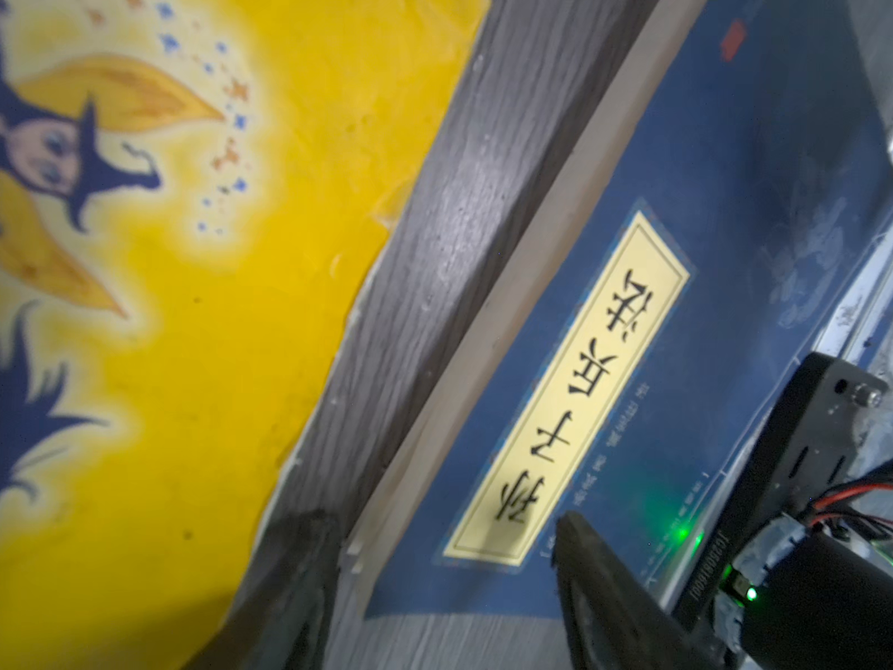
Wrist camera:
Would moving right or moving left take the gripper away from the book located at [720, 205]?
Answer:
Left.
Which direction in the image should the yellow label located at [638, 287] move to be in line with the gripper? Say right or left.
Answer:
Left.
